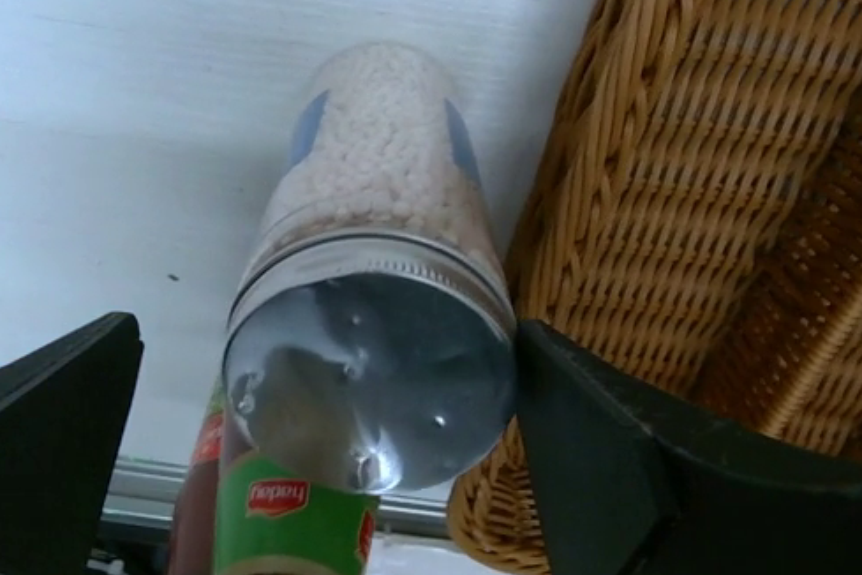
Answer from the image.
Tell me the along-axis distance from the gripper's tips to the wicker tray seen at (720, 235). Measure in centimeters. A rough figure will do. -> About 10 cm.
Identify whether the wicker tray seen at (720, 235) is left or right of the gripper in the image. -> Right!
